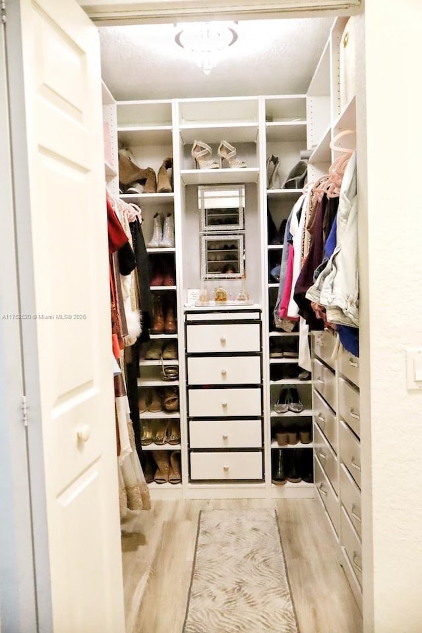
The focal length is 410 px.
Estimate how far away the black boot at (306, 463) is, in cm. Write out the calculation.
Edge pixels: (304, 448), (305, 482)
True span parallel to the image plane ≈ 21.9 cm
Apparent span = √((305 − 304)² + (482 − 448)²) = 34 px
Depth = focal length × true span / apparent span = 410 × 21.9 / 34 = 264.1 cm
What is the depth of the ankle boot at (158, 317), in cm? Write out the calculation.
Edge pixels: (159, 295), (157, 334)
True span parallel to the image plane ≈ 25.9 cm
Apparent span = √((159 − 157)² + (334 − 295)²) = 39 px
Depth = focal length × true span / apparent span = 410 × 25.9 / 39 = 272.3 cm
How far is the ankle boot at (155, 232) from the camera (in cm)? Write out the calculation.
Edge pixels: (159, 213), (153, 248)
True span parallel to the image plane ≈ 22.8 cm
Apparent span = √((159 − 153)² + (248 − 213)²) = 36 px
Depth = focal length × true span / apparent span = 410 × 22.8 / 36 = 259.7 cm
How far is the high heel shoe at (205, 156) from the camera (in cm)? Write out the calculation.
Edge pixels: (193, 159), (219, 159)
True span parallel to the image plane ≈ 16.5 cm
Apparent span = 219 − 193 = 26 px
Depth = focal length × true span / apparent span = 410 × 16.5 / 26 = 260.2 cm
